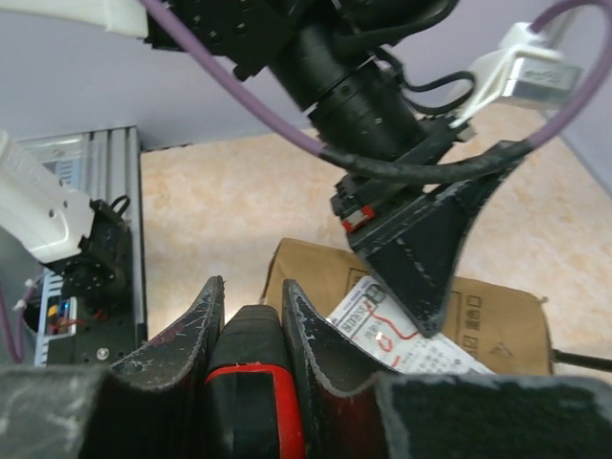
Query: Depth of the point at (540, 270) from the viewer?
Result: 58.8 centimetres
Query: Depth of the point at (558, 32) from the viewer?
Result: 73.4 centimetres
Query: Depth of the point at (65, 80) from the viewer?
Result: 58.8 centimetres
Query: Depth of the point at (348, 297) from the viewer?
Result: 27.3 centimetres
Query: Depth of the point at (455, 251) from the viewer?
Result: 24.3 centimetres
Query: Depth of the point at (366, 150) from the viewer?
Result: 25.0 centimetres
